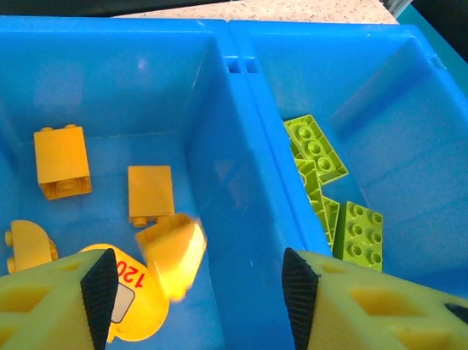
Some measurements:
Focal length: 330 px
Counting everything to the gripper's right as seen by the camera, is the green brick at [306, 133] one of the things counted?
Yes.

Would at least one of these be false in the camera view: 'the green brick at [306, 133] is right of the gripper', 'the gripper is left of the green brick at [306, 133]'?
No.

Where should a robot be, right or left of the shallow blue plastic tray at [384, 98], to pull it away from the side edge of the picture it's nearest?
Left.

